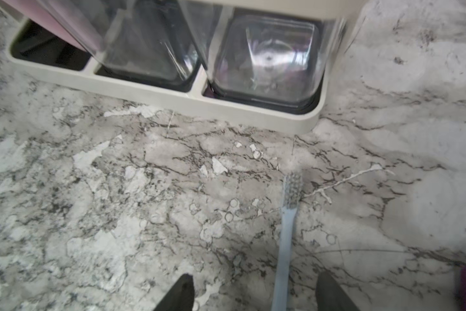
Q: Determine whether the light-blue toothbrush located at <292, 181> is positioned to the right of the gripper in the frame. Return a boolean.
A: true
